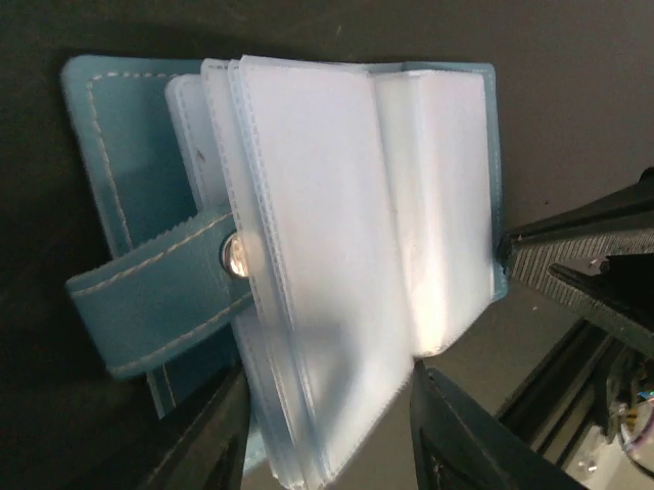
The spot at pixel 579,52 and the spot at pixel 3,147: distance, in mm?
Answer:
The distance is about 295 millimetres.
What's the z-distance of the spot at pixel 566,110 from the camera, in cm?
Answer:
About 23.8 centimetres from the camera.
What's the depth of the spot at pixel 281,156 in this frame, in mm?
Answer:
It's 81 millimetres away.
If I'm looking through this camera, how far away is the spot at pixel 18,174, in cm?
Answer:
That's 7.3 centimetres.
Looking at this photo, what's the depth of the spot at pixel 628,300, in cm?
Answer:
That's 16.0 centimetres.
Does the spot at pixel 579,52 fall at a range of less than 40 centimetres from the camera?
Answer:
yes
